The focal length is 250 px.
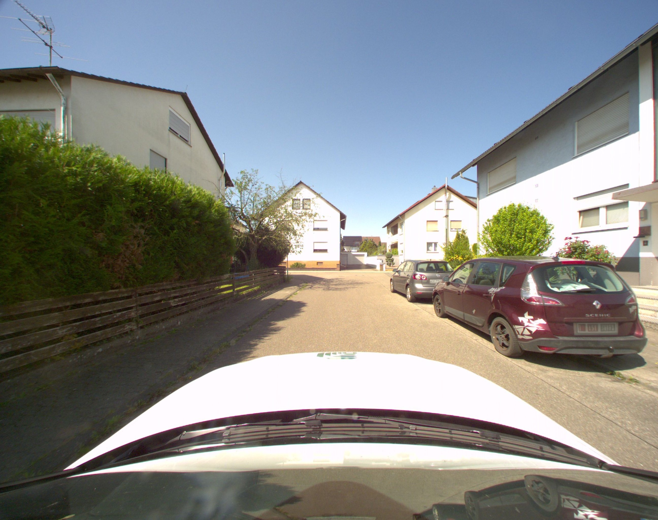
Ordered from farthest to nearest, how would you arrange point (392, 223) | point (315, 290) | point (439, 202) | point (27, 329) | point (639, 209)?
1. point (392, 223)
2. point (439, 202)
3. point (315, 290)
4. point (639, 209)
5. point (27, 329)

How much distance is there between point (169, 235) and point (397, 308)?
6.33 metres

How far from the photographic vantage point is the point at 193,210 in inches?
224

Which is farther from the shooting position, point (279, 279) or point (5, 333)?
point (279, 279)

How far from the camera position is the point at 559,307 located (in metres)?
3.44

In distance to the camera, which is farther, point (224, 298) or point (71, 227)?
point (224, 298)

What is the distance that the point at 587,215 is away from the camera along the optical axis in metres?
8.92

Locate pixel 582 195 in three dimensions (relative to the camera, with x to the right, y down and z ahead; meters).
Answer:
(9.11, -2.26, 8.99)

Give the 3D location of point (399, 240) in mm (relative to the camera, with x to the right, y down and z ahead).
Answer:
(9360, -2569, 34716)

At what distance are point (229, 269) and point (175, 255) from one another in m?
2.61

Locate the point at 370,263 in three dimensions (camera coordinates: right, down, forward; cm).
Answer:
(651, 89, 4337)

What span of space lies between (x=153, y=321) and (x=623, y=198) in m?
11.8

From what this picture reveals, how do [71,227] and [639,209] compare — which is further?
[639,209]

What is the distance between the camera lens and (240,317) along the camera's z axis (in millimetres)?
6667

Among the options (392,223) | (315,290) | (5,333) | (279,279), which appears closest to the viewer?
(5,333)

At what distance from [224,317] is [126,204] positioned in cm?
355

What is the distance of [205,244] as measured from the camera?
20.5 feet

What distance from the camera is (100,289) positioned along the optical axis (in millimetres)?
3722

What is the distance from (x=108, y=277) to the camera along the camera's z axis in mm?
3834

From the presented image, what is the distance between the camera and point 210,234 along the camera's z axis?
20.5ft

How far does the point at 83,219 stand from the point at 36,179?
68 cm

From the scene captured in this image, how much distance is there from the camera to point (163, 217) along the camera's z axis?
507 cm

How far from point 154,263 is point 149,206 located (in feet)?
3.56
